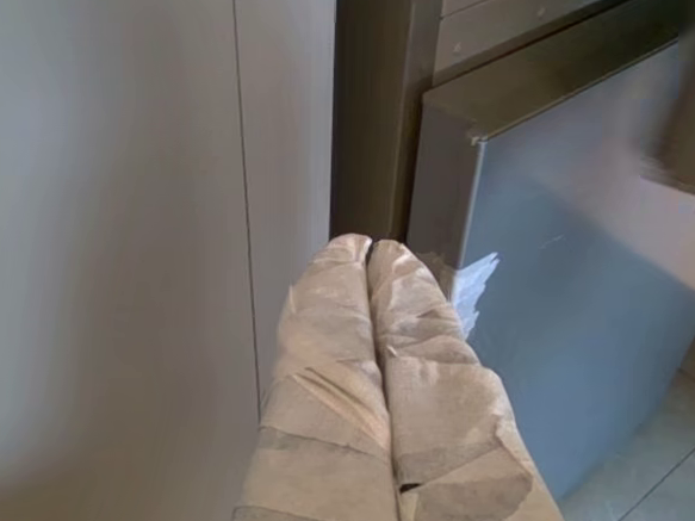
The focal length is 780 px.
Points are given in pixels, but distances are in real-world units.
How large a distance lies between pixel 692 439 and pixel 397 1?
3.462 feet

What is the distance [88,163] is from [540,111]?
263 millimetres

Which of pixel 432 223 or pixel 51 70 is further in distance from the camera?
pixel 432 223

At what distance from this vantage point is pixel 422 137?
0.498m

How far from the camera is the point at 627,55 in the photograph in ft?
1.745

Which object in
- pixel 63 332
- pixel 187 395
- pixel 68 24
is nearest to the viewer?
pixel 68 24

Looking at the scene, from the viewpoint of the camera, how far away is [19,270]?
38.4 centimetres

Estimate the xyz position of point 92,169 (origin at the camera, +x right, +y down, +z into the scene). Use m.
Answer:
(-0.128, -0.045, 0.382)

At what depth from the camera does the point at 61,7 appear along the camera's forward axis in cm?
32.6

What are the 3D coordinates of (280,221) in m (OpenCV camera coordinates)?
(-0.046, -0.025, 0.501)

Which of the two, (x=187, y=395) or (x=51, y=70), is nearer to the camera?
(x=51, y=70)

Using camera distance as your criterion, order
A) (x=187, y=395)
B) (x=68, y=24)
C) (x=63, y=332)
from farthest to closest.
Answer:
(x=187, y=395) > (x=63, y=332) > (x=68, y=24)

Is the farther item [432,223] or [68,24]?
[432,223]

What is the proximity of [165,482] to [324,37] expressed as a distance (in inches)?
13.47

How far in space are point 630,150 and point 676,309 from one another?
0.424 meters

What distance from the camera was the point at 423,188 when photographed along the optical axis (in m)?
0.512

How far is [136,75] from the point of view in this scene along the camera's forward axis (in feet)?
1.214

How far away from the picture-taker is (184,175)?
0.425 meters

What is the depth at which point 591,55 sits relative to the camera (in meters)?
0.529

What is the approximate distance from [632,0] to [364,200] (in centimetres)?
24.4

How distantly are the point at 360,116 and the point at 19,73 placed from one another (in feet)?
0.775

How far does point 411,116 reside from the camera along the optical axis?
500mm

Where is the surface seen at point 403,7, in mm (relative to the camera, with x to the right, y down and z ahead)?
(28, -142, 455)
